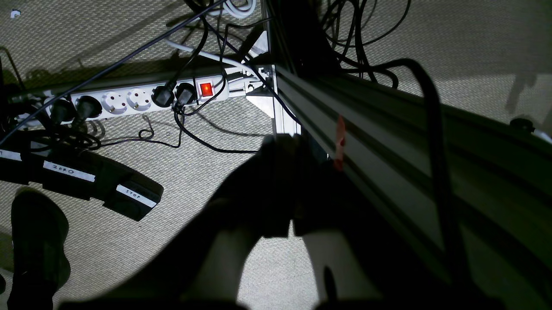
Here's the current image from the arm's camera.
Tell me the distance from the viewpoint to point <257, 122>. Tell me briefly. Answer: The camera sees point <257, 122> at a depth of 67.0 centimeters.
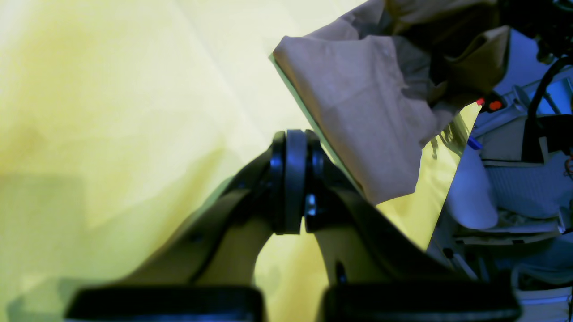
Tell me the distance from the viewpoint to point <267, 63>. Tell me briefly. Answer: The camera sees point <267, 63> at a depth of 20.7 centimeters.
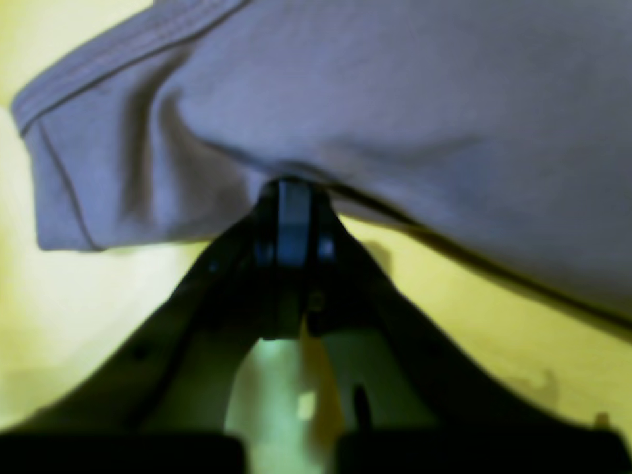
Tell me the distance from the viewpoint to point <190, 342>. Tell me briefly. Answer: The camera sees point <190, 342> at a depth of 6.5 centimeters.
